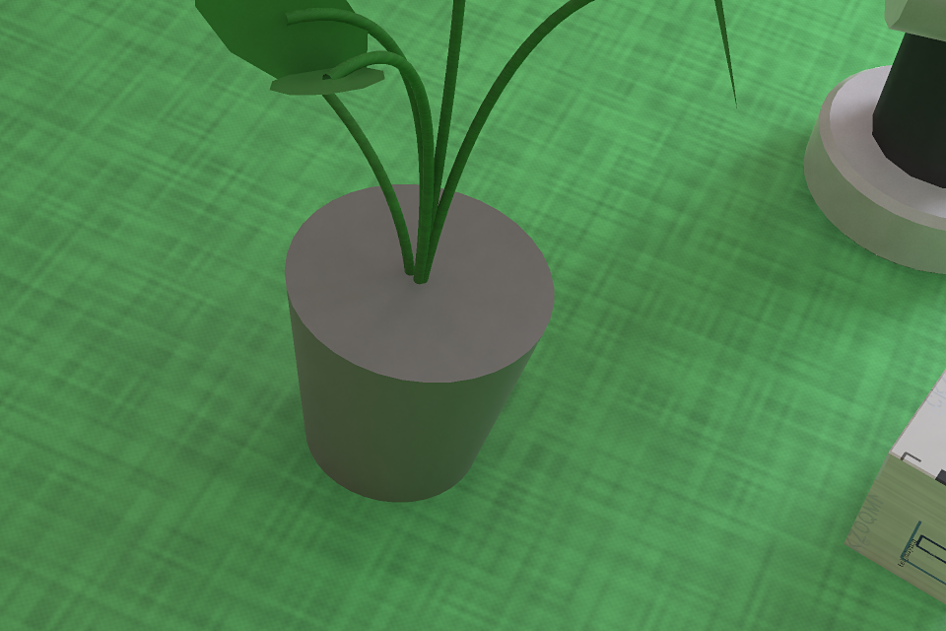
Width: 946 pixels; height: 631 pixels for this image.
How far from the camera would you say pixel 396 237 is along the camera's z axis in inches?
29.31

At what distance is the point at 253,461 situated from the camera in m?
0.778

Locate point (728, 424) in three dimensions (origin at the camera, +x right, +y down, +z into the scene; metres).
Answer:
(0.109, 0.046, 0.828)

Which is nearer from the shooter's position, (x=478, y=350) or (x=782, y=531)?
(x=478, y=350)

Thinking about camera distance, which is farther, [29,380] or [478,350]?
[29,380]

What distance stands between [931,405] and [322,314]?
0.245m

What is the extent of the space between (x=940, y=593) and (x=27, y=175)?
431mm

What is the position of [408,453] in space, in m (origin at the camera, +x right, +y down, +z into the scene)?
(-0.025, 0.052, 0.741)

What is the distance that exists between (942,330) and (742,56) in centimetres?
19.5

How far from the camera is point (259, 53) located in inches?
23.37

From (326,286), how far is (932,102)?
31.1 centimetres

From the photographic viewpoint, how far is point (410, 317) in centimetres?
71.7

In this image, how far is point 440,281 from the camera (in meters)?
0.732

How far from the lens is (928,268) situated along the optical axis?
2.963 feet

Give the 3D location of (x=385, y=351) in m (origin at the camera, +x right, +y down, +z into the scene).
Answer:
(-0.032, 0.013, 0.705)

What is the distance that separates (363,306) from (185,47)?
0.896ft

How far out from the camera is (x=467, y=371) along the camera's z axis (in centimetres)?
70.4

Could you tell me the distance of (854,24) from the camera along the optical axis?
1.031 meters

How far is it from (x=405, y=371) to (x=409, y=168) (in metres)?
0.225

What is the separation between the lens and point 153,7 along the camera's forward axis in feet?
3.138
